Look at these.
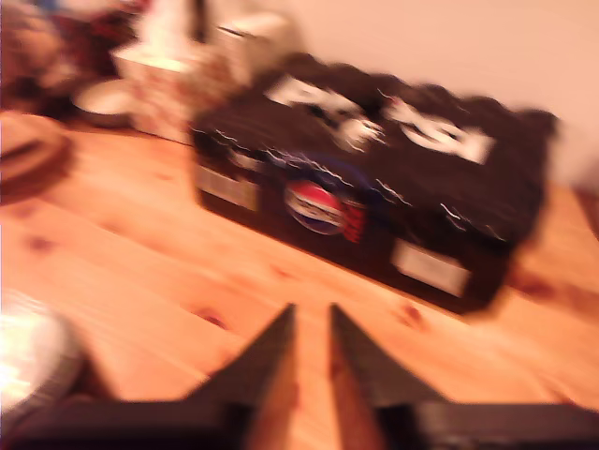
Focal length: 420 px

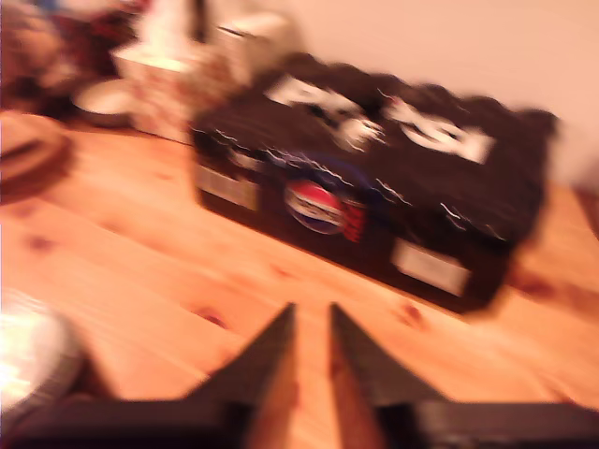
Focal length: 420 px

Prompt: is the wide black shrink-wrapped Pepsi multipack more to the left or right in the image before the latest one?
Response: Right

